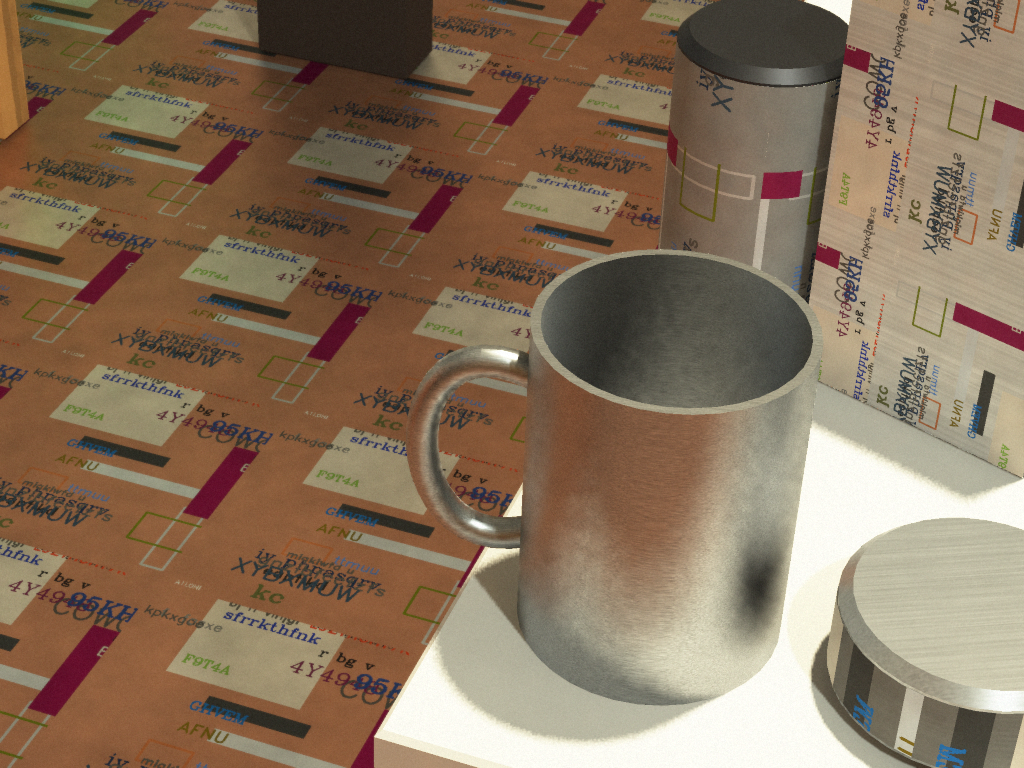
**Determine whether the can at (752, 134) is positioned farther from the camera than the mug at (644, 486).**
Yes

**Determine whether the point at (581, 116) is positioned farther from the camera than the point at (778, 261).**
Yes

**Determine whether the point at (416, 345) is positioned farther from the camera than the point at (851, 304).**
Yes

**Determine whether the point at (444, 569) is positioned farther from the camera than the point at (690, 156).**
Yes

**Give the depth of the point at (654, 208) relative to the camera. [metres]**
Its depth is about 2.448 m.

